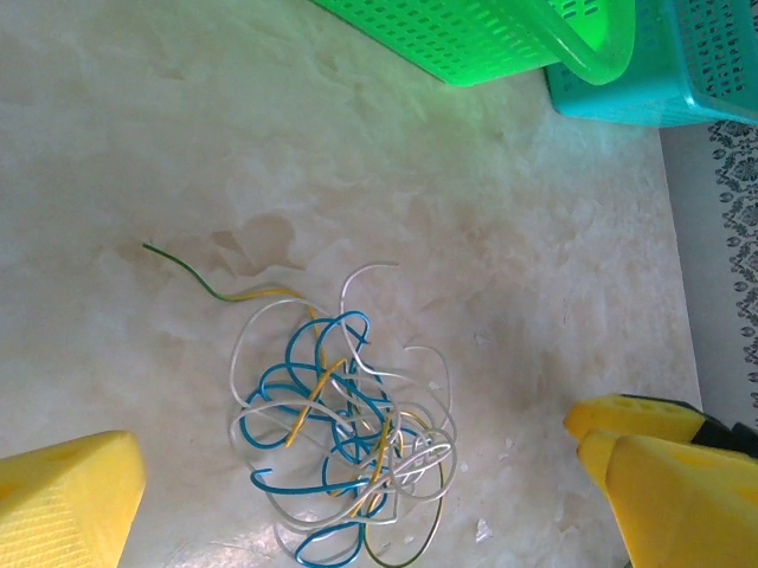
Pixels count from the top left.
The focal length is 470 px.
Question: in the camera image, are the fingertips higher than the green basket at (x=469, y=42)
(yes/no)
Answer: No.

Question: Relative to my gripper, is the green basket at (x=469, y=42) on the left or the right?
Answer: Easy: right.

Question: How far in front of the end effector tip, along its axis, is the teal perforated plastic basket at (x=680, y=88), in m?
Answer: 0.268 metres along the approach axis.

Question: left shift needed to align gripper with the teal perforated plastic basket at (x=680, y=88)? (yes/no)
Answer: no

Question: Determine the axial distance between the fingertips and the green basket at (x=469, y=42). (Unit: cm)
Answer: 20.4 centimetres in the pointing direction.

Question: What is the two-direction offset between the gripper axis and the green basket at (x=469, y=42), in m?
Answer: Shift 0.049 metres to the right and 0.081 metres up.

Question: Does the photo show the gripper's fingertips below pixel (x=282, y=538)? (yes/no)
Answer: No.

